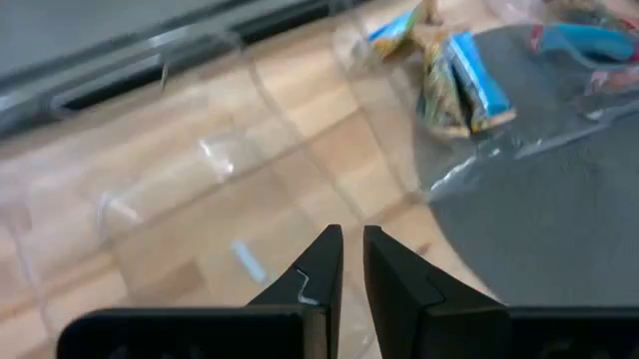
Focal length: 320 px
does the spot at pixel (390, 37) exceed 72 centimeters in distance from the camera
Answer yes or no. no
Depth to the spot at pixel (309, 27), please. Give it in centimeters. Around 37.3 centimeters.
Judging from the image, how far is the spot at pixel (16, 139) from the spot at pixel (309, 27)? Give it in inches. Straight line: 12.2 inches.
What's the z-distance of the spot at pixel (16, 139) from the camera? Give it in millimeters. About 292 millimeters.
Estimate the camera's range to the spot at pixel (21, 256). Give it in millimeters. Approximately 252 millimeters.
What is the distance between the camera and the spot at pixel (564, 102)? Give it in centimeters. Its depth is about 34.9 centimeters.
